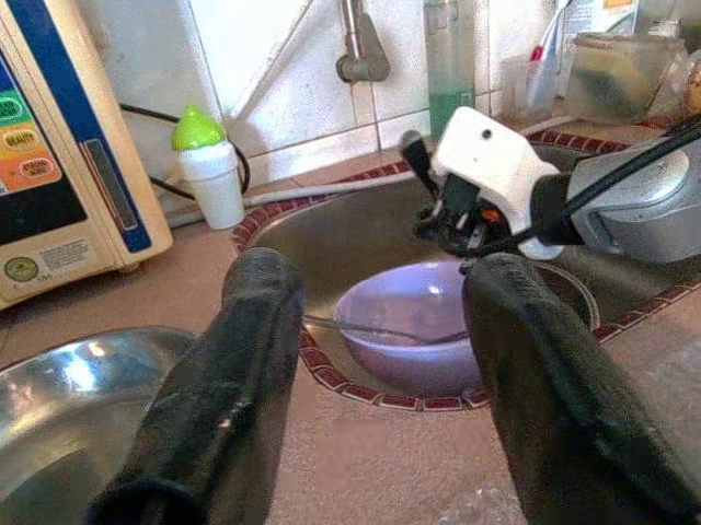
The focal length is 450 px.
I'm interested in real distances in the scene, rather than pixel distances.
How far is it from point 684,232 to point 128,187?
34.5cm

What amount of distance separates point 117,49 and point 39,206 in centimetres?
20.7

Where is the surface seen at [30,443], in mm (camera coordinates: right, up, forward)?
(-158, -89, 216)

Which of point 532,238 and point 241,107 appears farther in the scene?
point 241,107

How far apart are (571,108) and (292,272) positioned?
22.74 inches

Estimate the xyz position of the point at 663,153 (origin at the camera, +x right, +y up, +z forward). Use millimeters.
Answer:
(143, 51, 201)

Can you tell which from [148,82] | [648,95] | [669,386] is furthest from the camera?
[648,95]

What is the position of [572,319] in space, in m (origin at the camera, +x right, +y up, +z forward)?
(0.037, -0.009, 0.073)

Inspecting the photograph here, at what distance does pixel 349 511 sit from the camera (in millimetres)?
172

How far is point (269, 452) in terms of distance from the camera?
6.8 cm

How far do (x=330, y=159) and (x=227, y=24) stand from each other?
0.18 m

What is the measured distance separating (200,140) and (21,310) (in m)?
0.19

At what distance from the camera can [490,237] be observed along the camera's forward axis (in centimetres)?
28.5

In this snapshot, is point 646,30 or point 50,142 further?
point 646,30

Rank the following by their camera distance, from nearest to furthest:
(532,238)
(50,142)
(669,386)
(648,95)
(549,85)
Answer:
(669,386) → (532,238) → (50,142) → (648,95) → (549,85)

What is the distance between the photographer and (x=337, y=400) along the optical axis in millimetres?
220

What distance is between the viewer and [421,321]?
0.38m

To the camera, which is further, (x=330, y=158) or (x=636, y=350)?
(x=330, y=158)

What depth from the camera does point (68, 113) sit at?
0.29 meters

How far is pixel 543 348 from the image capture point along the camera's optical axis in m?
0.07

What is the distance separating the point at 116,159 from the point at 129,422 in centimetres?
18.7

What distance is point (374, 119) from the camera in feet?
1.86

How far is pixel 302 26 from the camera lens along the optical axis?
0.49m
